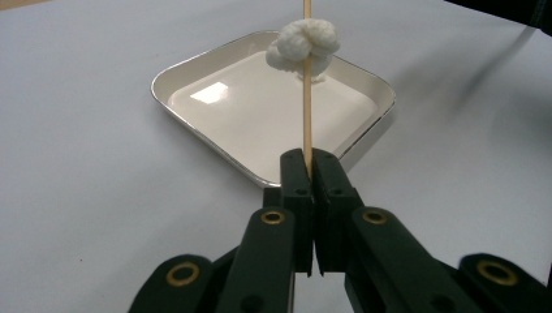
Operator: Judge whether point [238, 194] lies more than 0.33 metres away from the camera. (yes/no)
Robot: no
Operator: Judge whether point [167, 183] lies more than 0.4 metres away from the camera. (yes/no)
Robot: no
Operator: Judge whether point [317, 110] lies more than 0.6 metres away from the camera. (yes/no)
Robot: no
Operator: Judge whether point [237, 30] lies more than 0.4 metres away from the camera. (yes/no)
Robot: no
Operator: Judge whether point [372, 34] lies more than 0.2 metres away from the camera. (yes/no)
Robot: yes
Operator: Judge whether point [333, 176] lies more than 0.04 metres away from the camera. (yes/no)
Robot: yes
